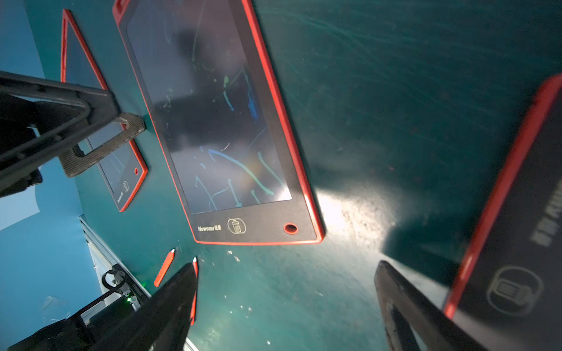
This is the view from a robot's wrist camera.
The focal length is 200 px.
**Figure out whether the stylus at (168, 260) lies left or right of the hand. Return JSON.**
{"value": "left"}

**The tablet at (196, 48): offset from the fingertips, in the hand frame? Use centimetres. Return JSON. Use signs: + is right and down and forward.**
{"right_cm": -6.5, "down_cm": -9.5, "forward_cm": 9.6}

